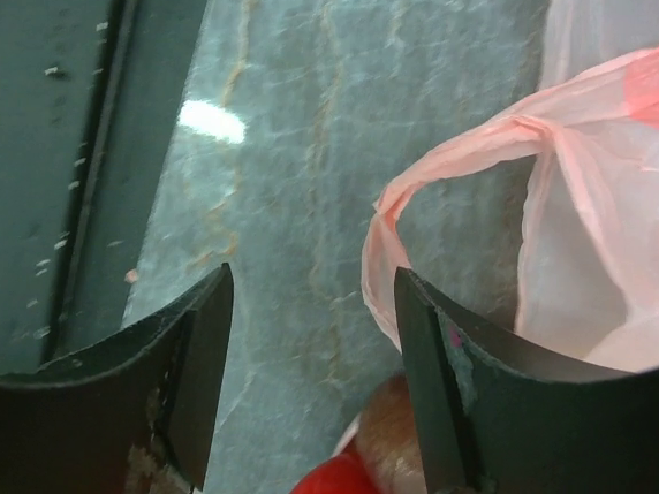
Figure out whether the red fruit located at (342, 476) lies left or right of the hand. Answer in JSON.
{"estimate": "right"}

